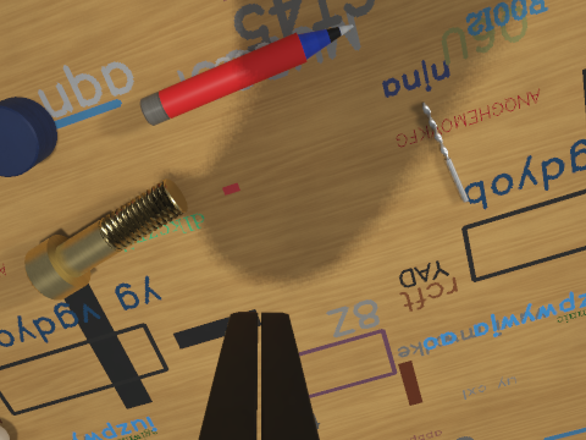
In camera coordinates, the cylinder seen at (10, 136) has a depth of 216 millimetres.
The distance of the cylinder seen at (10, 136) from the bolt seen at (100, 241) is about 63 millimetres.
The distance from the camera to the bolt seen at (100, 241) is 239 millimetres.
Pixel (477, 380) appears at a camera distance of 322 millimetres.
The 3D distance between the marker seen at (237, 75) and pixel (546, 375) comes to 267 millimetres.
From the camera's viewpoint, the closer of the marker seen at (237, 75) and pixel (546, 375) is the marker seen at (237, 75).
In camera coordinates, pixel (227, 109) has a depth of 244 millimetres.
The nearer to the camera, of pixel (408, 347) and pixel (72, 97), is pixel (72, 97).
